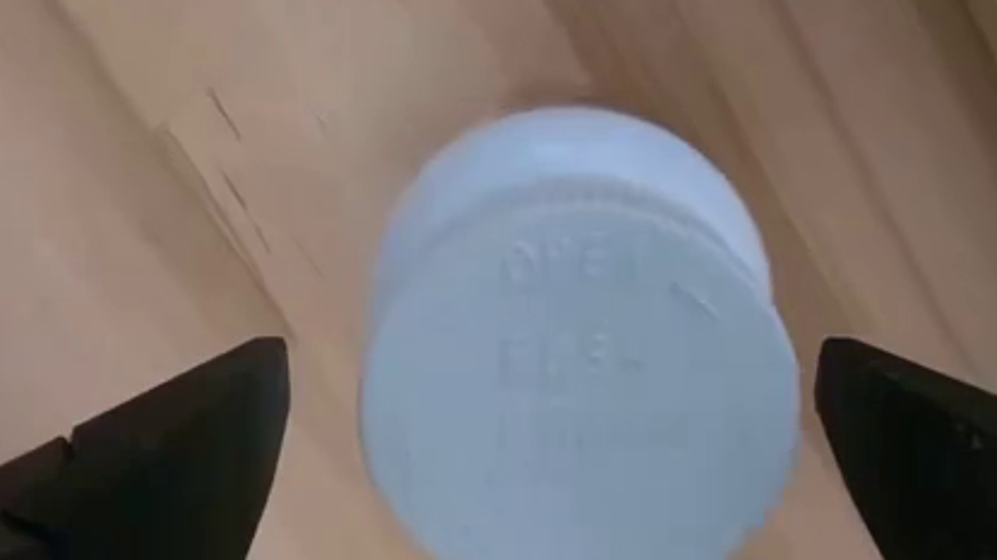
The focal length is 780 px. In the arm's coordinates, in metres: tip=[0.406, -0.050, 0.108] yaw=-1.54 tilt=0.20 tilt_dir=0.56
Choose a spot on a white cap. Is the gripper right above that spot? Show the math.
White cap: pixel (580, 354)
Spot straight below the gripper: (566, 366)
Offset right in the picture: about 0.001 m
Offset up in the picture: about 0.010 m
Picture right, in the arm's axes = (cos(yaw), sin(yaw)) = (cos(-1.54), sin(-1.54)) = (0.031, -1.000)
Picture up, in the arm's axes = (-sin(yaw), cos(yaw)) = (1.000, 0.031)
Move = offset right * picture right + offset up * picture up = 0.001 * (0.031, -1.000) + 0.010 * (1.000, 0.031) = (0.010, -0.001) m
Target = tip + move = (0.406, -0.050) + (0.010, -0.001) = (0.416, -0.051) m
Length of the move = sqrt(0.010^2 + (-0.001)^2) = 0.010 m
Lined up (within 0.02 m)? 0.010 < 0.02, so yes
